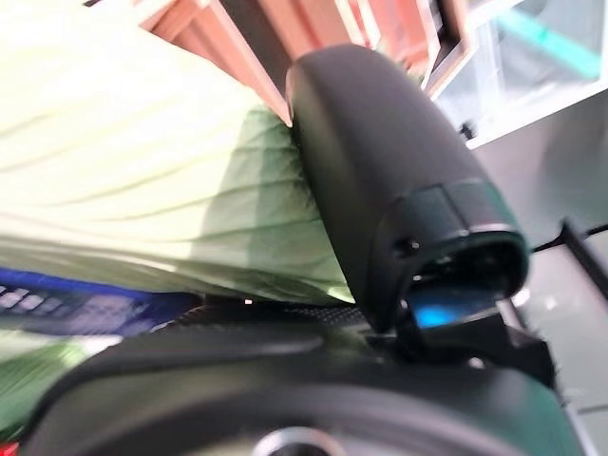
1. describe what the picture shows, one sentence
A close, tilted view of a dark gripper against a large pale green ridged or creased surface, with something blue at the lower left and reddish-brown shapes at the top.
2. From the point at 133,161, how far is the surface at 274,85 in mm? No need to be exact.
521
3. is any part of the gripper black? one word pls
Yes
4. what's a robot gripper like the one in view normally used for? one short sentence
It's used for grasping and holding objects.
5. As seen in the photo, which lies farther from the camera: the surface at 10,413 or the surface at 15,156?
surface at 10,413
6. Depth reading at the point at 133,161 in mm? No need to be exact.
93
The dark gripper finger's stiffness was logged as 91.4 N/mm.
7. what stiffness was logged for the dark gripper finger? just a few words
91.4 N/mm
